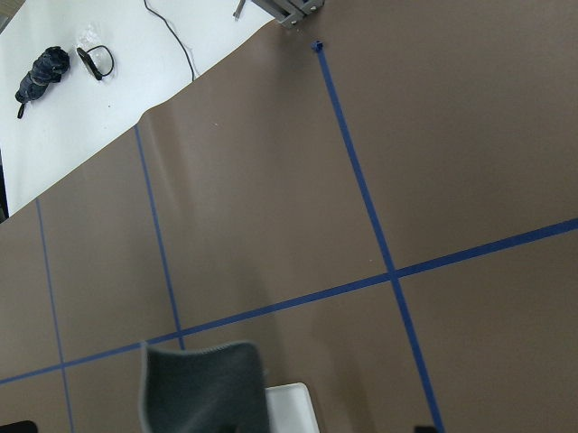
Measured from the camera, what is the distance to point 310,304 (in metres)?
0.583

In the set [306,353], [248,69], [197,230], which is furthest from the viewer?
[197,230]

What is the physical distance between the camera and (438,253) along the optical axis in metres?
0.487

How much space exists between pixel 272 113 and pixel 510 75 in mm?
318

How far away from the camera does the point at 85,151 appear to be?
3.609 ft

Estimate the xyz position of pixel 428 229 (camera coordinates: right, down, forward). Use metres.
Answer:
(0.163, 0.017, 0.493)

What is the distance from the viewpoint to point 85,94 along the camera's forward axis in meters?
1.106

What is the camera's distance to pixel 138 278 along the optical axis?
795mm

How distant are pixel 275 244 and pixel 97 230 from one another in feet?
1.515

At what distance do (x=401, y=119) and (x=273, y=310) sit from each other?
1.062 ft

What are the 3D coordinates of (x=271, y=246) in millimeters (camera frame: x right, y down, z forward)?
(-28, 47, 623)

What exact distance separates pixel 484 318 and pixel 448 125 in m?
0.221

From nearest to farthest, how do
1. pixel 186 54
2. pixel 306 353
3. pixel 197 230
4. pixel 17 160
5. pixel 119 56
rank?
pixel 306 353, pixel 197 230, pixel 186 54, pixel 119 56, pixel 17 160

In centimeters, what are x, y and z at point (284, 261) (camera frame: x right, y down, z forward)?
(-0.9, 6.7, 60.9)

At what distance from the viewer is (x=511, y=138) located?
1.461 ft

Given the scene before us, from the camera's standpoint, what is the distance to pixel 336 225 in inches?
22.12

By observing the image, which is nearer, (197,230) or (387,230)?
(387,230)

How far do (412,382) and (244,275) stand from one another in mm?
286

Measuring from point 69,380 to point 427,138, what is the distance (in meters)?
0.907

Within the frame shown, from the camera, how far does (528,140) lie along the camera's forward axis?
1.431ft

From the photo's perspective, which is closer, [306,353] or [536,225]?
[536,225]

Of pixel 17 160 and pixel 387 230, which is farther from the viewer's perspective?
pixel 17 160

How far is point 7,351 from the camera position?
110.0 cm
